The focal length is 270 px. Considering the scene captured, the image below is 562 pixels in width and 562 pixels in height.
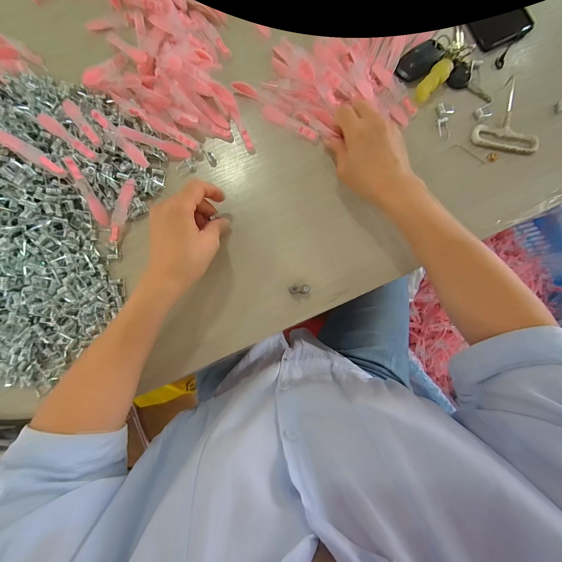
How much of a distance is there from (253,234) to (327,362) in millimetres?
230

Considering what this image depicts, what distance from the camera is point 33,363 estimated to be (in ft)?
1.016

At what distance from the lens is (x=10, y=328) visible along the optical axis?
299mm

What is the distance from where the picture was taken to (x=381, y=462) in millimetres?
200

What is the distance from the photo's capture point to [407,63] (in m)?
0.352

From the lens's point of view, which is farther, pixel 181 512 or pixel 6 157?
pixel 6 157

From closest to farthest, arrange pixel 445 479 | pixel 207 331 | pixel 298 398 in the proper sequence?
1. pixel 445 479
2. pixel 298 398
3. pixel 207 331

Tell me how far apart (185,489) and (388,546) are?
141 mm

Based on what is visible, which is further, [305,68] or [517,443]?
[305,68]

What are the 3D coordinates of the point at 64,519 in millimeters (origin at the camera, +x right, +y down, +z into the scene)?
(-157, 173, 196)

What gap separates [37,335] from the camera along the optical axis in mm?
305

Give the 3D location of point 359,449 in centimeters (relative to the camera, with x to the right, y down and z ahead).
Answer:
(6.2, 13.3, 21.3)

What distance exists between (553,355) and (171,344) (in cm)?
36.8

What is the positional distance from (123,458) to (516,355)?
38.8 centimetres

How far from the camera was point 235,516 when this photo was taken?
0.182 metres

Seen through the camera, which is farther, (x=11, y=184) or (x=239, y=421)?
(x=11, y=184)

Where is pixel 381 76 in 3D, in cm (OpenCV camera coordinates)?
(12.8, -26.0, 34.2)

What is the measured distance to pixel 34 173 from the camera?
29.5cm

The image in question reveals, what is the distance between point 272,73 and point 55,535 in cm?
49.7

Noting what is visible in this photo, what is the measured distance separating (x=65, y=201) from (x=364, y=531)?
1.387ft

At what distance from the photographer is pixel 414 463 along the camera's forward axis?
190mm

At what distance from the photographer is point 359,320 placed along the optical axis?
0.520 metres

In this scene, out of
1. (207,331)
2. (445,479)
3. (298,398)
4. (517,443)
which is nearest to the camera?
(445,479)
